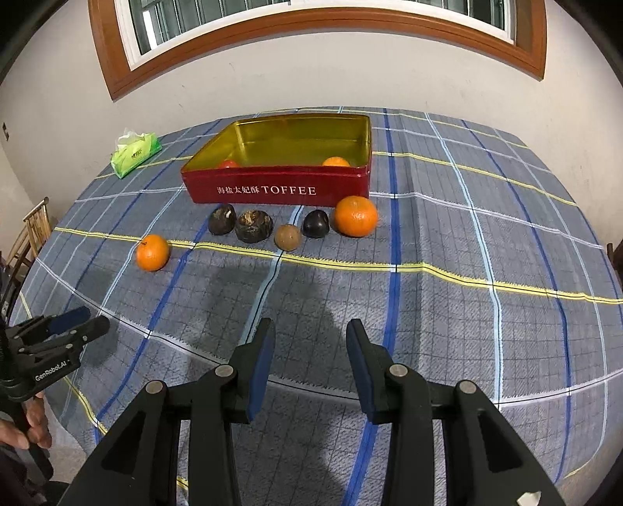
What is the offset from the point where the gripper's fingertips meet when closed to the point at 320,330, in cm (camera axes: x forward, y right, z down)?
(4.4, 0.6, 1.3)

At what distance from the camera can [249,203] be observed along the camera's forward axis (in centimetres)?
27.5

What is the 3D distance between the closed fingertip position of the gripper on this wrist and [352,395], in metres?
0.060

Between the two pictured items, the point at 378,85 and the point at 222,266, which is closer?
the point at 222,266

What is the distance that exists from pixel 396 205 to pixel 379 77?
1.704 ft

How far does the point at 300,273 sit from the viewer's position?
206mm

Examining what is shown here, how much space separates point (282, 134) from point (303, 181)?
0.195m

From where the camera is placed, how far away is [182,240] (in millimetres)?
249

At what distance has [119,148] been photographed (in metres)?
0.395

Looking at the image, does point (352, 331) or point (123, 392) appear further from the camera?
point (123, 392)

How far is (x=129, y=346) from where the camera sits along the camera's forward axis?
0.173 metres

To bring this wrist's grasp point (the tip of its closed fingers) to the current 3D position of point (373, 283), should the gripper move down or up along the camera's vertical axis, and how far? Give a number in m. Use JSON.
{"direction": "up", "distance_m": 0.020}

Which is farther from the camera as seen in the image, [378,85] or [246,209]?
[378,85]

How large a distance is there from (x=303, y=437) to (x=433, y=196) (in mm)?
278

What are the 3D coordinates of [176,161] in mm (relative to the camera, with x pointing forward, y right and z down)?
(401, -272, -209)

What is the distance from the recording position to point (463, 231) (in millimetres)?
217

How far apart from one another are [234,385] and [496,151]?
0.557 metres

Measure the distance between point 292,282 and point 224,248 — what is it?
85 millimetres

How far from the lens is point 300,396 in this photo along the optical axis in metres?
0.146

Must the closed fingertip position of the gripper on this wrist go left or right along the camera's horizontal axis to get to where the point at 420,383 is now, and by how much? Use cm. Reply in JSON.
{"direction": "right", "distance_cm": 3.6}

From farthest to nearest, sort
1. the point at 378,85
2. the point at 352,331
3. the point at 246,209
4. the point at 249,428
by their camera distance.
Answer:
1. the point at 378,85
2. the point at 246,209
3. the point at 249,428
4. the point at 352,331

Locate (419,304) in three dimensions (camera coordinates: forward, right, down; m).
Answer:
(0.174, 0.086, 0.032)

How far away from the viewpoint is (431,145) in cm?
33.9

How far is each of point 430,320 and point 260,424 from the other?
146mm

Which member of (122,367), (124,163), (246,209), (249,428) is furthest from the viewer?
(124,163)

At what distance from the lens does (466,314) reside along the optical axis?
164mm

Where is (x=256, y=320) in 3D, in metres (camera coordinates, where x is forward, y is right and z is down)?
(0.182, -0.042, 0.045)
